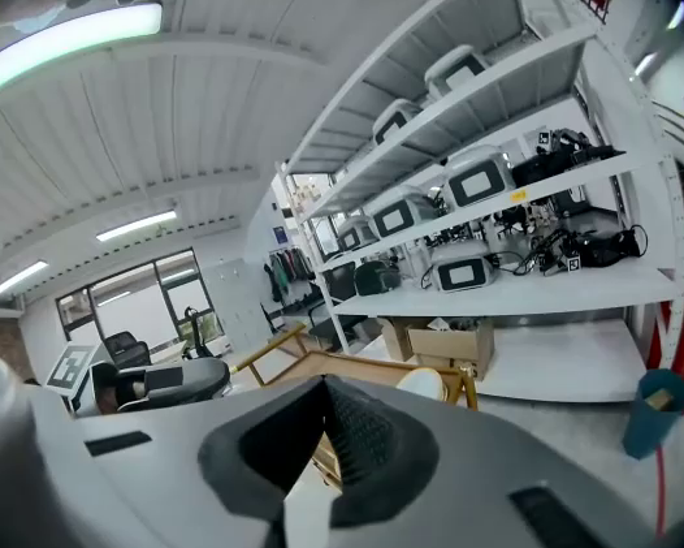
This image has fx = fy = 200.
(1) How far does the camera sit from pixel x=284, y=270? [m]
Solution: 4.364 meters
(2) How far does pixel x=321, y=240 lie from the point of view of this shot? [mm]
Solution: 5978 millimeters
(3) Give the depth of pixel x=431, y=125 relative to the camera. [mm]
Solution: 745 millimeters
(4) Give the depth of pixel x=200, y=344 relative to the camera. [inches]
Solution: 79.0 inches
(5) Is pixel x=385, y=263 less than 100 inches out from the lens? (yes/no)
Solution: Yes
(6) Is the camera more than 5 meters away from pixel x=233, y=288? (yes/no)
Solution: No
